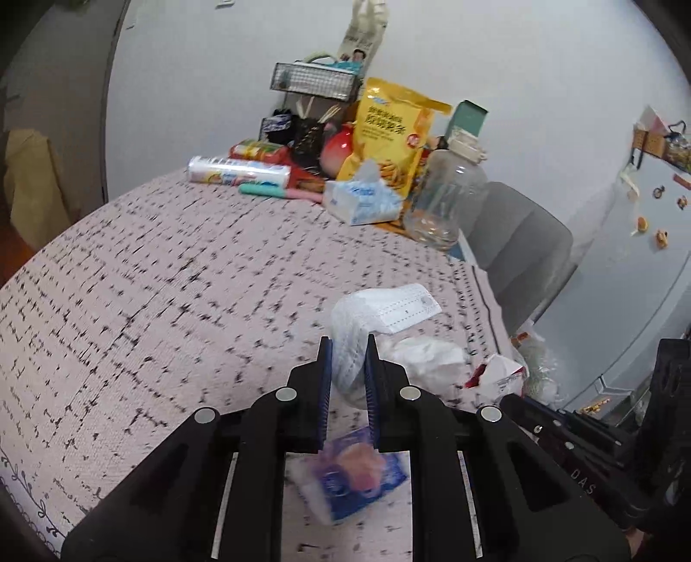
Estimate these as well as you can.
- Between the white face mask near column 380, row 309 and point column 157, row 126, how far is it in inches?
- Approx. 55.1 in.
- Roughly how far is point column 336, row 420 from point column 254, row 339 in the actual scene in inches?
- Approx. 4.1 in.
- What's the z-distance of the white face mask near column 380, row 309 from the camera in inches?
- Approx. 5.0 in.
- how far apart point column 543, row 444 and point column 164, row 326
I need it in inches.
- Approx. 12.0 in.
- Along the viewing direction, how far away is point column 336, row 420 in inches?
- Approx. 7.5 in.
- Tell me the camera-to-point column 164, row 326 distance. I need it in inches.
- Approx. 7.9 in.
